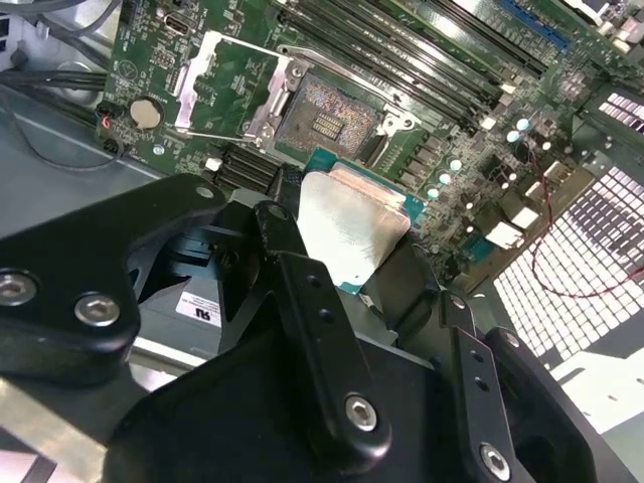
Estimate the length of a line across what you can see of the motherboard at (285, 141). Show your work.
Physical size ≈ 31.6 cm
Edge pixels: (123, 141), (571, 141)
Size in the image = 571 − 123 = 448 px
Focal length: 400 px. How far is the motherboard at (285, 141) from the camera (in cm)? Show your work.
Depth = focal length × physical size ÷ size in the image = 400 × 31.6 ÷ 448 = 28.2 cm
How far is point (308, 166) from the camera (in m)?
0.13
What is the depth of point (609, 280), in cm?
21.9
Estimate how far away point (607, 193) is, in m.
0.24
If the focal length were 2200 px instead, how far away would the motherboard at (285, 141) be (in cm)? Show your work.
Depth = focal length × physical size ÷ size in the image = 2200 × 31.6 ÷ 448 = 155.2 cm
